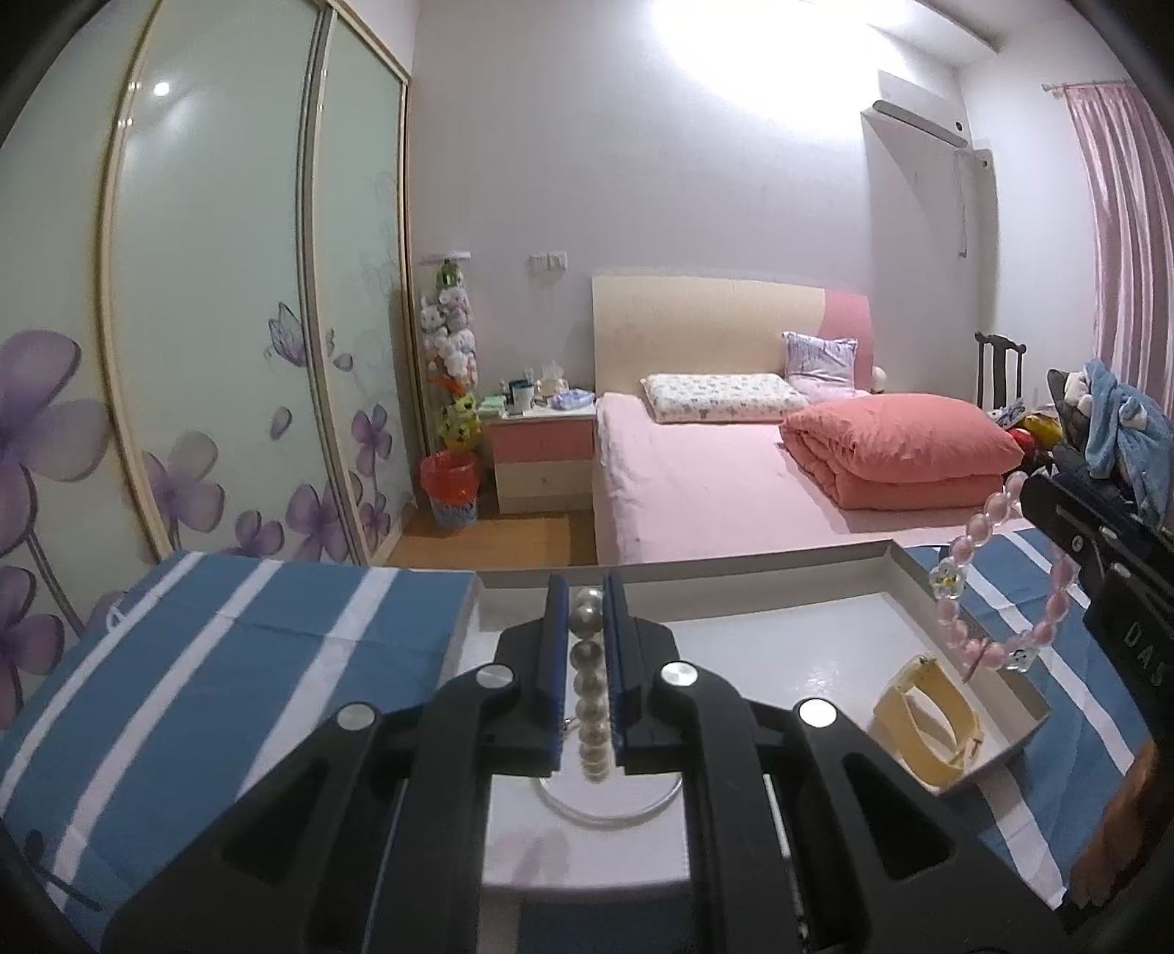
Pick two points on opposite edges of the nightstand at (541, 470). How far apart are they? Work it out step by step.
True size ≈ 45.2 cm
Edge pixels: (538, 408), (543, 511)
Size in the image = √((543 − 538)² + (511 − 408)²) = 103 px
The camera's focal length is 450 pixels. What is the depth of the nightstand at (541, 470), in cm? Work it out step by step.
Distance = focal length × true size / size in the image = 450 × 45.2 / 103 = 197.5 cm
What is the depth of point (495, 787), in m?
0.175
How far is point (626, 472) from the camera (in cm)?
130.9
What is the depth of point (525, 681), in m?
0.080
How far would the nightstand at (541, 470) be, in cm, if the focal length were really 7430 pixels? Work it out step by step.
Distance = focal length × true size / size in the image = 7430 × 45.2 / 103 = 3260.5 cm
